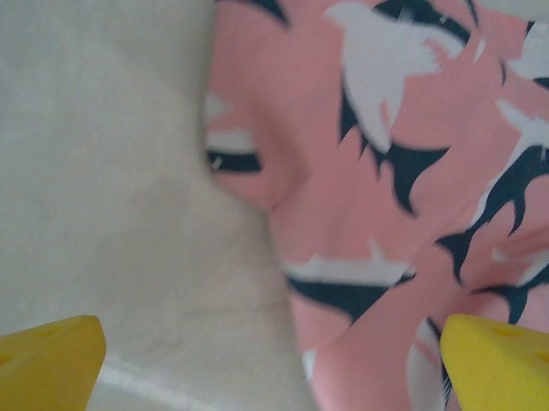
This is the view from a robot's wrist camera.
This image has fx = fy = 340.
depth of pixel <38, 189>
Report lengths in centimeters.
=> Around 17.3 cm
Of the two, pixel <473, 236> and pixel <26, 18>, which is closest to the camera?
=> Pixel <26, 18>
Does pixel <75, 32> sit beyond the 8 cm mark from the camera? (yes/no)
=> Yes
